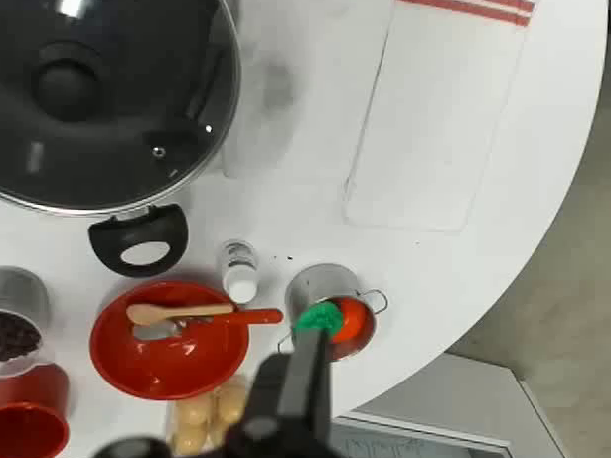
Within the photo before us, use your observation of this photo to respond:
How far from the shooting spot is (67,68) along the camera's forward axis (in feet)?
1.693

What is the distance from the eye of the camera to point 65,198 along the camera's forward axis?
596mm

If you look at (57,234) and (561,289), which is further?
(561,289)

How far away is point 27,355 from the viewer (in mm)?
741

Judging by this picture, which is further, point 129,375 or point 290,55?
point 129,375

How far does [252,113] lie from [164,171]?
0.485 ft

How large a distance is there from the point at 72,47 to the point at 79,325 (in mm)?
358

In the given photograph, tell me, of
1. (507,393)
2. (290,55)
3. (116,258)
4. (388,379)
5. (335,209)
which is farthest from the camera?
(507,393)

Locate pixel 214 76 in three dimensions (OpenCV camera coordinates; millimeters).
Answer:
(-68, -115, 577)

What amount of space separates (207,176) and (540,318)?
1248mm

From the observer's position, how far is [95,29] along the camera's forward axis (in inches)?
22.04

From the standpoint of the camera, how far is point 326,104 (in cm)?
72.4

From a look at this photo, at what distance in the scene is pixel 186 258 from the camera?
30.92 inches

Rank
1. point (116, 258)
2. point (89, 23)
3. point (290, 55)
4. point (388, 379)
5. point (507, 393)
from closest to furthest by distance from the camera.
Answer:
point (89, 23) → point (116, 258) → point (290, 55) → point (388, 379) → point (507, 393)

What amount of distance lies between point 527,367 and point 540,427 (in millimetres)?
239

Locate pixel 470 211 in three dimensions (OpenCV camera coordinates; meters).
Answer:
(0.186, -0.020, 0.809)

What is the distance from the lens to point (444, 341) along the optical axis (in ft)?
2.945

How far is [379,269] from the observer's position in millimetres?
828

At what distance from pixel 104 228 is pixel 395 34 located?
320 mm

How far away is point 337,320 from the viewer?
0.766 metres

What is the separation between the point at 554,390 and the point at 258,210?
1405 mm

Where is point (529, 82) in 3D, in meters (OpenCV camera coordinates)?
(0.231, -0.151, 0.743)

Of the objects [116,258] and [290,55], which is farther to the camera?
[290,55]
